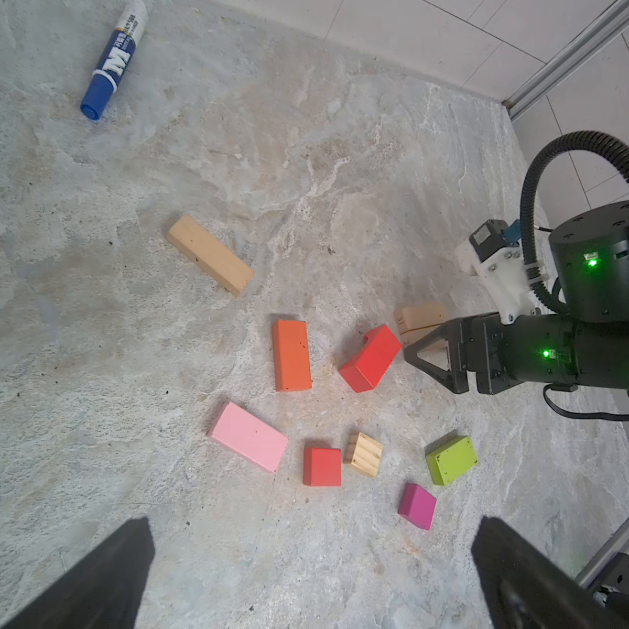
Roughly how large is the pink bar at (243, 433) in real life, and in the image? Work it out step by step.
True size ≈ 6.0 cm
Edges: (218, 418), (282, 456)
Size in the image = √((282 − 218)² + (456 − 418)²) = 74 px
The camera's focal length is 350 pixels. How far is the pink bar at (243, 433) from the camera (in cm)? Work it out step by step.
Distance = focal length × true size ÷ size in the image = 350 × 6.0 ÷ 74 = 28.4 cm
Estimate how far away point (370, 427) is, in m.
0.358
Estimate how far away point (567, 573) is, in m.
0.447
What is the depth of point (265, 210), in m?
0.361
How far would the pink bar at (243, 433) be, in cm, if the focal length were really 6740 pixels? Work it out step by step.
Distance = focal length × true size ÷ size in the image = 6740 × 6.0 ÷ 74 = 546.5 cm
